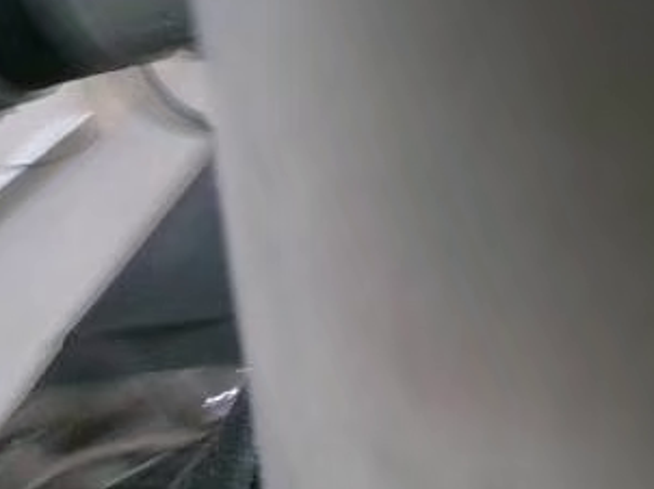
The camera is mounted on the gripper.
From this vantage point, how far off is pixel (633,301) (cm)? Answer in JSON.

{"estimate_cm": 4.7}

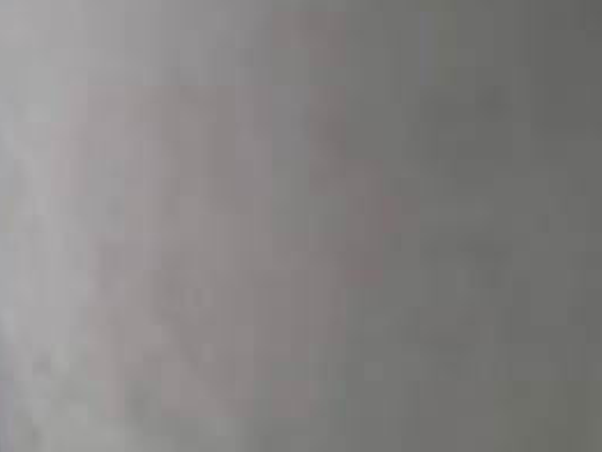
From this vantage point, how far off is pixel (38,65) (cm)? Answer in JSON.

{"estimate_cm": 5.1}

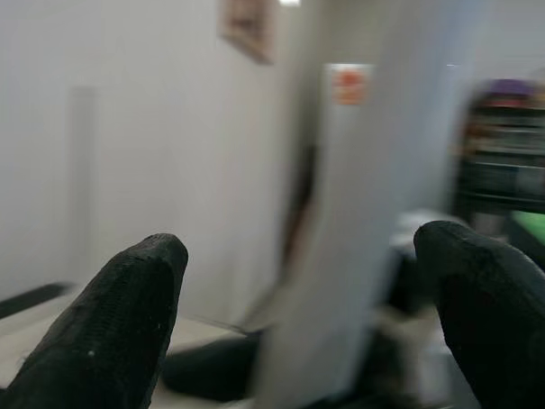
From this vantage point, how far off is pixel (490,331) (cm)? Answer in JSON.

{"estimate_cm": 6.8}

